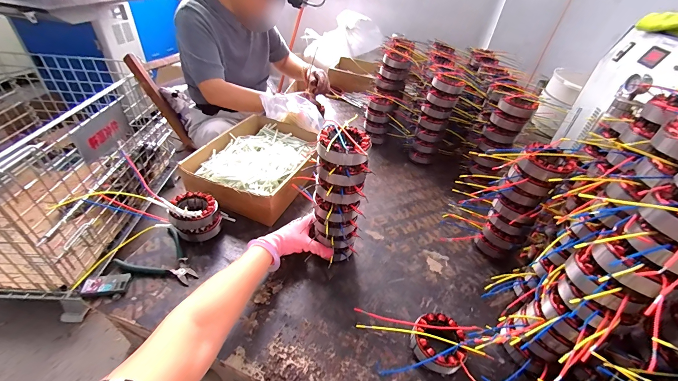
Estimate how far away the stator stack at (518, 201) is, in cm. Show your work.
Edges: (554, 148), (480, 252)
True size ≈ 25.9 cm
Size in the image = √((554 − 480)² + (252 − 148)²) = 128 px
Focal length ≈ 290 px
Distance from the camera = focal length × true size / size in the image = 290 × 25.9 / 128 = 58.7 cm
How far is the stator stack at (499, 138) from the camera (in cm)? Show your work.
Edges: (525, 92), (469, 182)
True size ≈ 28.6 cm
Size in the image = √((525 − 469)² + (182 − 92)²) = 106 px
Distance from the camera = focal length × true size / size in the image = 290 × 28.6 / 106 = 78.2 cm
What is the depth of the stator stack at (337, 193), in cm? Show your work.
Edges: (346, 125), (337, 262)
True size ≈ 25.0 cm
Size in the image = √((346 − 337)² + (262 − 125)²) = 137 px
Distance from the camera = focal length × true size / size in the image = 290 × 25.0 / 137 = 52.9 cm
